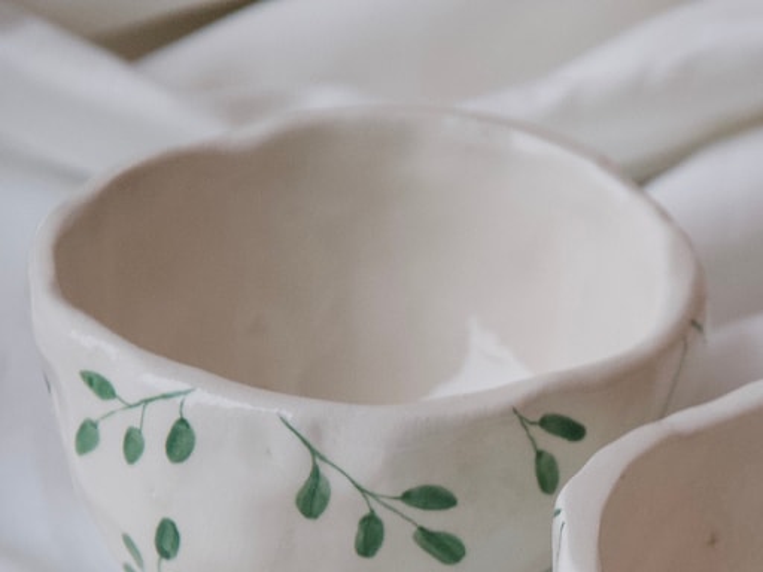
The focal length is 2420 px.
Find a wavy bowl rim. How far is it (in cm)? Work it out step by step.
Pixel: (464, 402)
Endpoints: (29, 265), (702, 289)
Size in the image = sqrt((702 - 29)^2 + (289 - 265)^2) = 673 px
Actual size ≈ 13.0 cm
Depth = focal length * actual size / size in the image = 2420 * 13.0 / 673 = 46.7 cm
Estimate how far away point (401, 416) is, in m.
0.430
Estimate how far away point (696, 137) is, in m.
0.594
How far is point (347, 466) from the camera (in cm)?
43.2
